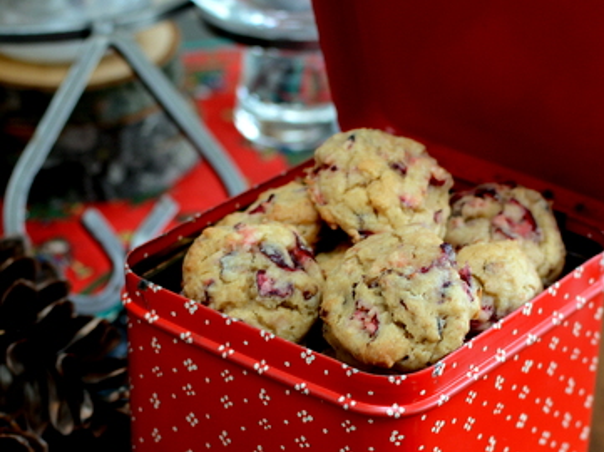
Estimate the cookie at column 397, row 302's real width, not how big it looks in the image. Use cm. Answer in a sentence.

That'd be about 4.7cm.

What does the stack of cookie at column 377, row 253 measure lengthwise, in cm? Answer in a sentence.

I'd put the stack of cookie at column 377, row 253 at 12.8cm.

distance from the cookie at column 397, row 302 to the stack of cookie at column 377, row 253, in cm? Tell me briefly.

Roughly 2.3cm in a straight line.

